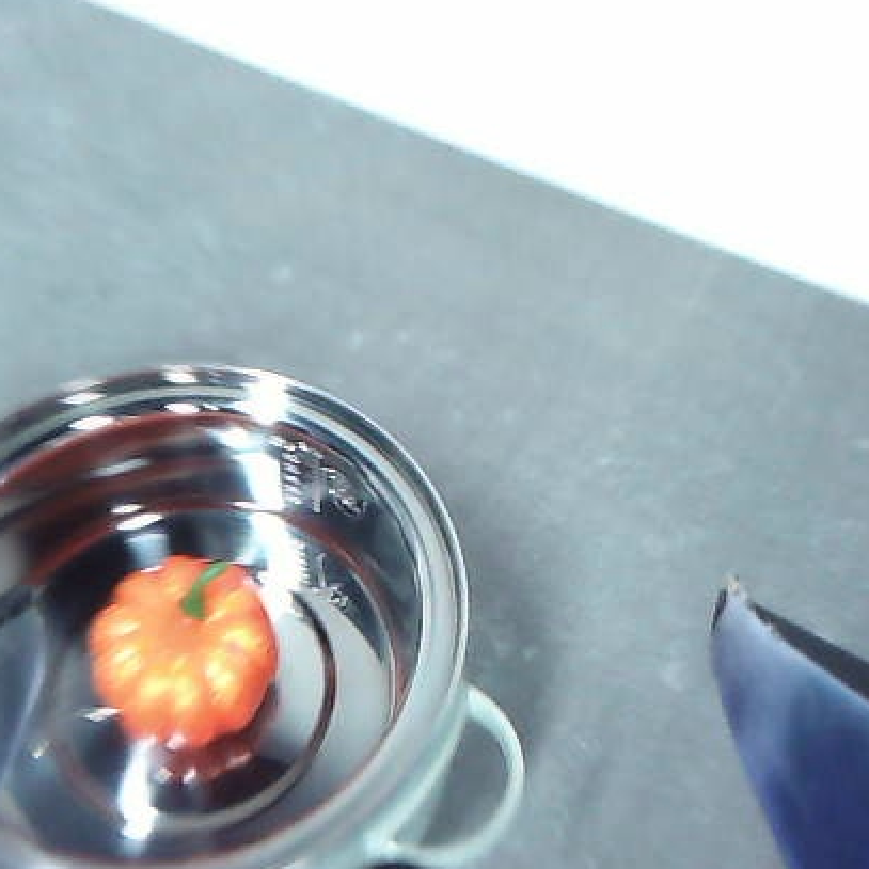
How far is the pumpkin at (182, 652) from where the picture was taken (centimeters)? That's 39.9 centimeters.
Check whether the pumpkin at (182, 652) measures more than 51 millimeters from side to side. yes
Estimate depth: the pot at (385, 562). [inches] 17.3 inches, roughly.
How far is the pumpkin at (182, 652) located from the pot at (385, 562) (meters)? 0.098 meters or so.
